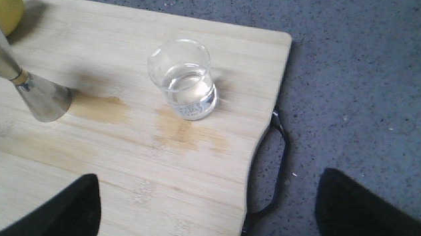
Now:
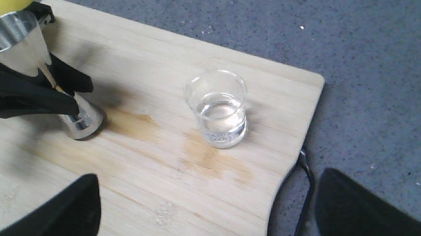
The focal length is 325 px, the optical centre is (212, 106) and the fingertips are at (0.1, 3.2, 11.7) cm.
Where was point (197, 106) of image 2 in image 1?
[163, 80]
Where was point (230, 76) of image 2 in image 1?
[190, 45]
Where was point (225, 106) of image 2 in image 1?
[193, 77]
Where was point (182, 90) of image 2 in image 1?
[148, 67]
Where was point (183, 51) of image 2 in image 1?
[146, 26]
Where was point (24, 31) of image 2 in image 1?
out of view
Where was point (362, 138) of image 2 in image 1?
[333, 92]
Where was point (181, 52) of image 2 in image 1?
[144, 27]
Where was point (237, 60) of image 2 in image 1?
[202, 29]
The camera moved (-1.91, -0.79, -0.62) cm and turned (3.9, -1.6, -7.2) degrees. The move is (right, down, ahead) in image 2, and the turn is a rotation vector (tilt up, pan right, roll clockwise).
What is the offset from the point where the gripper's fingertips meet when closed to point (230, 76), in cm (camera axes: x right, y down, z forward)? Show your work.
Match in image 1: (190, 45)
Lens distortion: small
Without the rotation = (190, 45) rotated by (-3.9, 1.6, 7.2) degrees = (206, 66)
Shift in x = 206 - 230 = -24 px
Pixels from centre = 206 - 212 = -6 px
Depth = (focal length · move right - pixels from centre · move ahead) / shift = (325 · (-1.91) - (-6) · (-0.62)) / (-24) = (-620.75 - 3.72) / (-24) = -624.47 / (-24) = 26.0 cm
Right of the camera = (x - centre x) · depth / focal length = (230 - 212) · 26.0 / 325 = 1.4 cm
Down from the camera = (y - centre y) · depth / focal length = (76 - 106) · 26.0 / 325 = -2.4 cm
Offset = (right, down, depth) - fingertips = (1.4, -2.4, 26.0) - (0.1, 3.2, 11.7) = (1.3, -5.6, 14.3) cm
Would the fingertips close on that exact spot? no
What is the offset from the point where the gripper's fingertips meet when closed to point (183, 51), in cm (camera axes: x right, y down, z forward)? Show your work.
Match in image 1: (146, 26)
Lens distortion: small
Without the rotation = (146, 26) rotated by (-3.9, 1.6, 7.2) degrees = (165, 43)
Shift in x = 165 - 183 = -18 px
Pixels from centre = 165 - 212 = -47 px
Depth = (focal length · move right - pixels from centre · move ahead) / shift = (325 · (-1.91) - (-47) · (-0.62)) / (-18) = (-620.75 - 29.14) / (-18) = -649.89 / (-18) = 36.1 cm
Right of the camera = (x - centre x) · depth / focal length = (183 - 212) · 36.1 / 325 = -3.2 cm
Down from the camera = (y - centre y) · depth / focal length = (51 - 106) · 36.1 / 325 = -6.1 cm
Offset = (right, down, depth) - fingertips = (-3.2, -6.1, 36.1) - (0.1, 3.2, 11.7) = (-3.3, -9.3, 24.4) cm
Would the fingertips close on that exact spot? no
